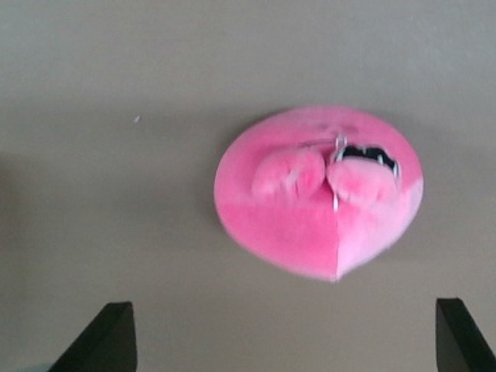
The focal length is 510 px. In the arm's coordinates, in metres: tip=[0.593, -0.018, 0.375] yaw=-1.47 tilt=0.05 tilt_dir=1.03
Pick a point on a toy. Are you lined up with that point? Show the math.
Toy: pixel (318, 187)
Spot straight below the gripper: (314, 178)
Offset right in the image ~ 0.003 m
Offset up in the image ~ -0.009 m
Image right, in the arm's axes = (cos(yaw), sin(yaw)) = (cos(-1.47), sin(-1.47)) = (0.101, -0.995)
Image up, in the arm's axes = (-sin(yaw), cos(yaw)) = (0.995, 0.101)
Move = offset right * image right + offset up * image up = 0.003 * (0.101, -0.995) + (-0.009) * (0.995, 0.101) = (-0.009, -0.004) m
Target = tip + move = (0.593, -0.018) + (-0.009, -0.004) = (0.584, -0.022) m
Distance to move = sqrt((-0.009)**2 + (-0.004)**2) = 0.010 m
Lined up (within 0.02 m)? 0.010 < 0.02, so yes
